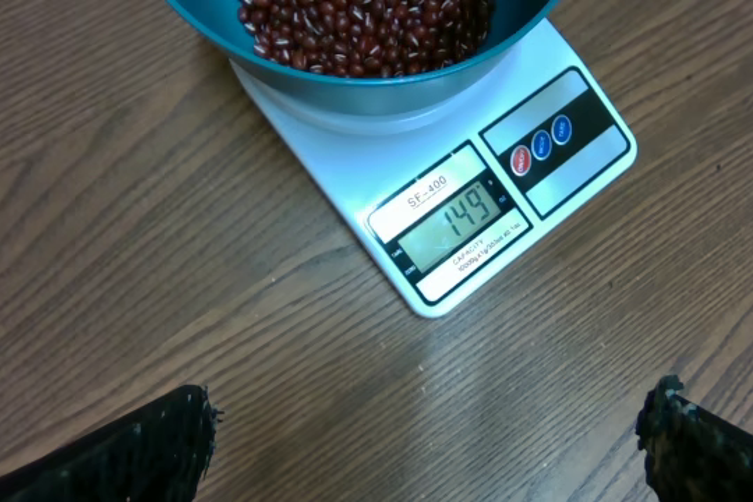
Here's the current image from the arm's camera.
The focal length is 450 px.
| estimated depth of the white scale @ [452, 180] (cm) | 22.7 |
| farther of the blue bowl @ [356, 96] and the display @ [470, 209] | display |
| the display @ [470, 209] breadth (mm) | 21 |
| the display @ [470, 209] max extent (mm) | 51 |
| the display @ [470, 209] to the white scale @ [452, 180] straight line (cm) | 1.7 |
